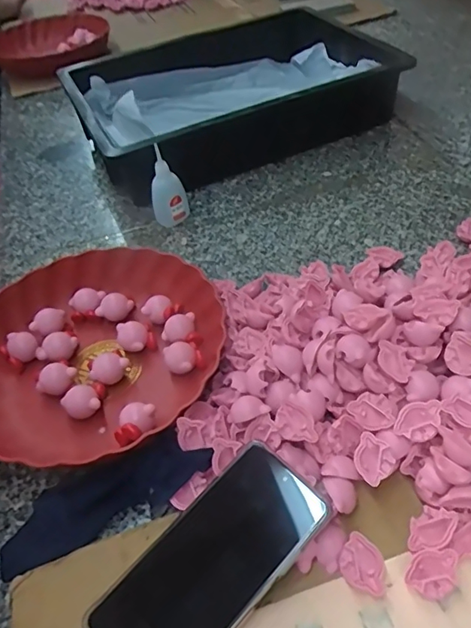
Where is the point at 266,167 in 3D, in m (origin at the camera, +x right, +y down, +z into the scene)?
(0.042, -0.200, 0.696)

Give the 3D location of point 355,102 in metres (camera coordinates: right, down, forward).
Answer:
(0.163, -0.287, 0.688)

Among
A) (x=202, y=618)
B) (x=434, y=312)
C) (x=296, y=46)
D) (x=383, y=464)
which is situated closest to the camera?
(x=202, y=618)

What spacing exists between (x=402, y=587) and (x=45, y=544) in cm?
24.8

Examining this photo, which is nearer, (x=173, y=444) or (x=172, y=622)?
(x=172, y=622)

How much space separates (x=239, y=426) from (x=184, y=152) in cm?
35.7

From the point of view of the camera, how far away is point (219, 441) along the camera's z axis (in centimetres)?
38.4

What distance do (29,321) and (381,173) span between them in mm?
461

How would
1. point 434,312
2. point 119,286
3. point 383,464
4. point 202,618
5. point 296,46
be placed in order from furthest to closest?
point 296,46 → point 119,286 → point 434,312 → point 383,464 → point 202,618

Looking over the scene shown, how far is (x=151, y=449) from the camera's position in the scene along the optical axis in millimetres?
388

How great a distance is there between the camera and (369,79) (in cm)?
66.9

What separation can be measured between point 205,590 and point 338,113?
600 mm

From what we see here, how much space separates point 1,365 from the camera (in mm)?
483

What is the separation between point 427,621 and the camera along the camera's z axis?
0.323m

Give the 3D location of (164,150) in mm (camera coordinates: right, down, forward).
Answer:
(-81, -186, 587)

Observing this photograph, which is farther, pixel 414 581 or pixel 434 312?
pixel 434 312

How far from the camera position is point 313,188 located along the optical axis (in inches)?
25.91

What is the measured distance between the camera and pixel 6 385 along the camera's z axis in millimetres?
479

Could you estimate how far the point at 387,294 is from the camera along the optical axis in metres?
0.474

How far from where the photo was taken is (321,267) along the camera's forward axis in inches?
21.25

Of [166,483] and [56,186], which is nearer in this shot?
[166,483]

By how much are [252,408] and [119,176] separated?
0.388 meters

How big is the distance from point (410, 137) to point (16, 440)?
62.2cm
